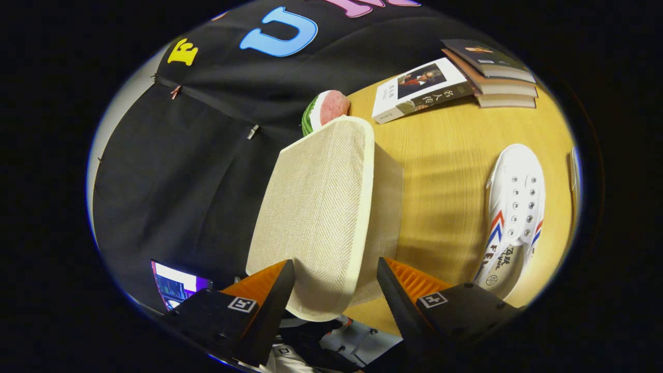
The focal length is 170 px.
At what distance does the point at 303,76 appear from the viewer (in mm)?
615

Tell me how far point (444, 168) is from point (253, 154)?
39.53 inches

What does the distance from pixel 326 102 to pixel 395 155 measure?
31.6 cm

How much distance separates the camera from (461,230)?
0.201 metres

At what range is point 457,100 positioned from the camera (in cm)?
26.0

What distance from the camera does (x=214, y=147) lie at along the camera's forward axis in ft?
2.565

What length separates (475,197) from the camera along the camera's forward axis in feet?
0.660

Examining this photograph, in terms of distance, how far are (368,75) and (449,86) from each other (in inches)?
19.91

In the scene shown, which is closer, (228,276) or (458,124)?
(458,124)

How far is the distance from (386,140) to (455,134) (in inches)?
6.92

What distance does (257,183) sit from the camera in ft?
3.100

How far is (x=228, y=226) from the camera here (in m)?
0.817

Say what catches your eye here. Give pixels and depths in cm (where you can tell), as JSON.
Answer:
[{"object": "toy watermelon slice", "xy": [323, 111], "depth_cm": 46.6}, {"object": "book", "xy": [419, 88], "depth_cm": 27.8}, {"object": "wooden table", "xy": [445, 171], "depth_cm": 25.7}, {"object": "lit screen", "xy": [176, 285]}]

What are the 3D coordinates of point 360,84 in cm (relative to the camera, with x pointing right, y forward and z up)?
(11.0, 62.1, 57.2)

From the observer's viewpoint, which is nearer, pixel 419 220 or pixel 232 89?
pixel 419 220

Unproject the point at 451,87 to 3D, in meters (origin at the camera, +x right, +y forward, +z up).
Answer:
(0.224, 0.209, 0.237)

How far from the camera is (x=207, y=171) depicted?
2.493 feet

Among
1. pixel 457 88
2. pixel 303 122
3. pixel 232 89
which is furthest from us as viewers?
pixel 232 89
